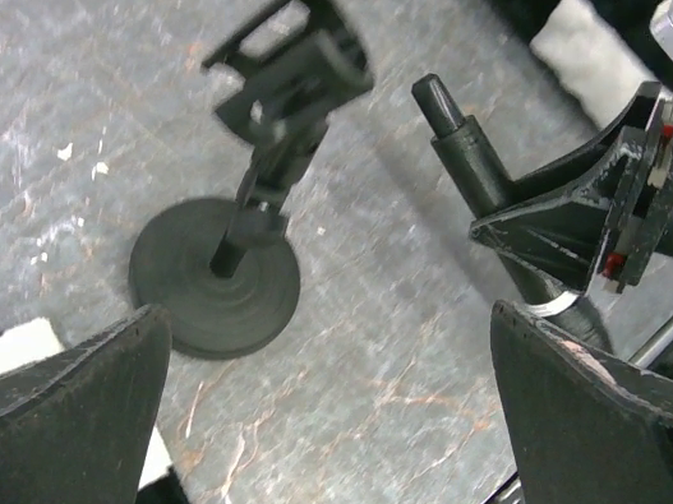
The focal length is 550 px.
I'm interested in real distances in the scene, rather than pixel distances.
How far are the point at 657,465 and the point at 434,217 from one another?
39.3cm

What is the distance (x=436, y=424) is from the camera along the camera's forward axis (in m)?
0.390

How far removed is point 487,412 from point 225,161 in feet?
0.879

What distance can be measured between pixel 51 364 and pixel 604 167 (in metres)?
0.256

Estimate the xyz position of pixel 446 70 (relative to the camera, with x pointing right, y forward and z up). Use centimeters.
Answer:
(10.6, 53.3, 17.6)

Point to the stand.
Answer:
(220, 273)

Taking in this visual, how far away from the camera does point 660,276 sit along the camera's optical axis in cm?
53.6

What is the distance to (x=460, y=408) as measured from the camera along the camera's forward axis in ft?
1.318

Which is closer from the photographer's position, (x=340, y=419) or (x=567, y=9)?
(x=340, y=419)

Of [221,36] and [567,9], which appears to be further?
[567,9]

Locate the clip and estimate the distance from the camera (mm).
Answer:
(296, 60), 160 mm

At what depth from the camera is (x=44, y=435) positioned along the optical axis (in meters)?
0.085

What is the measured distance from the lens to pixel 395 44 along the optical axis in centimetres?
52.2

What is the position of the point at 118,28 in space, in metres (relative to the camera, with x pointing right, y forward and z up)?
(-0.166, 0.416, 0.170)

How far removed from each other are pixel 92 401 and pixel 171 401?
0.246 metres

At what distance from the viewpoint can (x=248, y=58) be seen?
0.186m

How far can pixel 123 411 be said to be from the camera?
0.381 feet

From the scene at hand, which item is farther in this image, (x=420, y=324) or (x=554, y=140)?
(x=554, y=140)

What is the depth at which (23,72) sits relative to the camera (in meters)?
0.375
